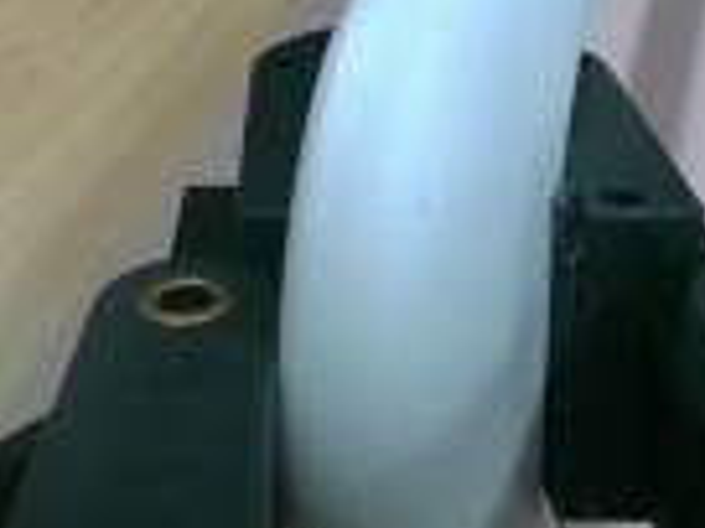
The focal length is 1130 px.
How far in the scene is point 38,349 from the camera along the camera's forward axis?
13.14 inches

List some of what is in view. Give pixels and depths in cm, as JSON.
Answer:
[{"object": "white handle", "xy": [469, 132], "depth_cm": 8.1}]

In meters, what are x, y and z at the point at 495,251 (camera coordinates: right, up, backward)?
(0.010, 0.001, -0.082)

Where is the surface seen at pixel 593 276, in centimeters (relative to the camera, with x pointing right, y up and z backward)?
(1.8, -0.1, -8.4)

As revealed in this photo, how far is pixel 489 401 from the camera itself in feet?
0.272

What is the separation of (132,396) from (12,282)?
0.291 metres

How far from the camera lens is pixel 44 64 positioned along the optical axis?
408mm

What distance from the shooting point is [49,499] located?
62 mm

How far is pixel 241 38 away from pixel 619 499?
0.371m

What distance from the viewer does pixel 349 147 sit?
80mm

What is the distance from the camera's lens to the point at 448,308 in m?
0.080

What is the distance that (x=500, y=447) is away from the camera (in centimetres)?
8.4

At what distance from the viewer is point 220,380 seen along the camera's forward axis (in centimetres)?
7.2
